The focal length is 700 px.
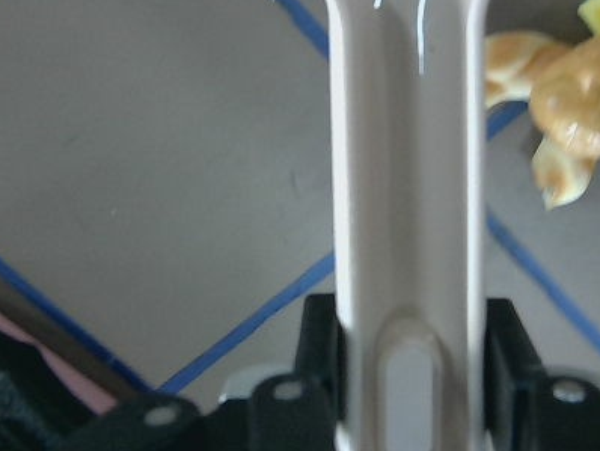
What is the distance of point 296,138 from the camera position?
37.5 cm

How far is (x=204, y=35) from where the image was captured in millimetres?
358

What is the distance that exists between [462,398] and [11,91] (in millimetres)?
322

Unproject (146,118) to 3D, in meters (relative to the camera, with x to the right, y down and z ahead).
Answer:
(-0.081, -0.057, 0.373)

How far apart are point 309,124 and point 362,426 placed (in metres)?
0.247

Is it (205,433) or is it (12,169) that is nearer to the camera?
(205,433)

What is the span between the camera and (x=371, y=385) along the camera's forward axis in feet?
0.480

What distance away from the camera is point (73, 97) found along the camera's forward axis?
37.6 centimetres

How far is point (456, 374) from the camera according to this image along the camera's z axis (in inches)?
5.64

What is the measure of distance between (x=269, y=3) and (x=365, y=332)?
0.253 metres

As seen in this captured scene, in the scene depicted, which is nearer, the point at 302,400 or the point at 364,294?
the point at 302,400

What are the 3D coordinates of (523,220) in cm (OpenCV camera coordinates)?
(12.8, -0.2, 39.1)

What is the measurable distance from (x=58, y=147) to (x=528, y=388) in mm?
332

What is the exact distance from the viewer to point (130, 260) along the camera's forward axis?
1.354 ft

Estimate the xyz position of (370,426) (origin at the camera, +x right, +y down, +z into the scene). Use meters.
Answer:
(0.015, 0.042, 0.147)

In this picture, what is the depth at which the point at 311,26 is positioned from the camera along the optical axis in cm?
35.9

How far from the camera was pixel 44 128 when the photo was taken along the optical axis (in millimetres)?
387

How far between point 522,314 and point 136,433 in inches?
13.56

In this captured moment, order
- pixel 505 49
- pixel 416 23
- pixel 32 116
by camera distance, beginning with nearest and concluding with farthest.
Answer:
pixel 416 23
pixel 505 49
pixel 32 116

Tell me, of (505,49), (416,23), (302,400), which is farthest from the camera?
(505,49)

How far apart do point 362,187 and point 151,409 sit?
0.061 meters

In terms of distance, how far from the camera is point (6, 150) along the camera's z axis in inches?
15.55
